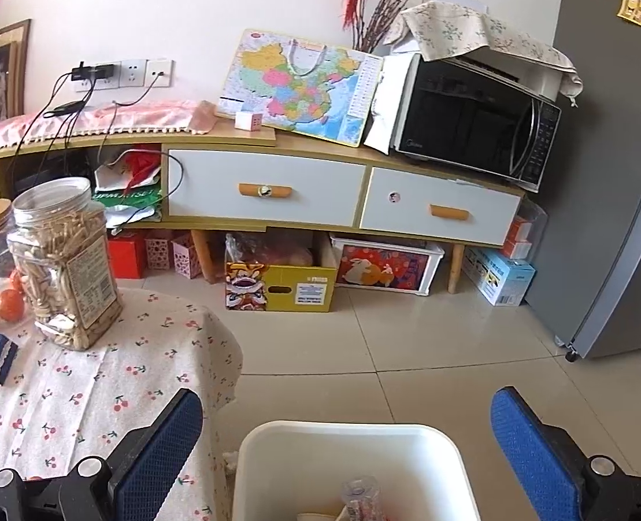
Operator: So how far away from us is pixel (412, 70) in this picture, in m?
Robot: 0.693 m
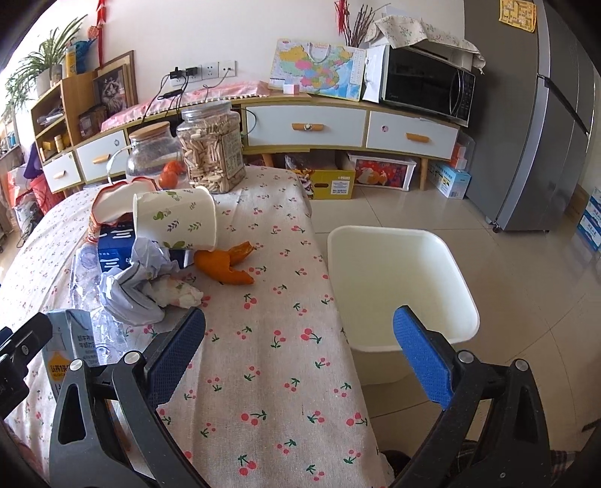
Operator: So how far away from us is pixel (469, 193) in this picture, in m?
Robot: 0.962 m
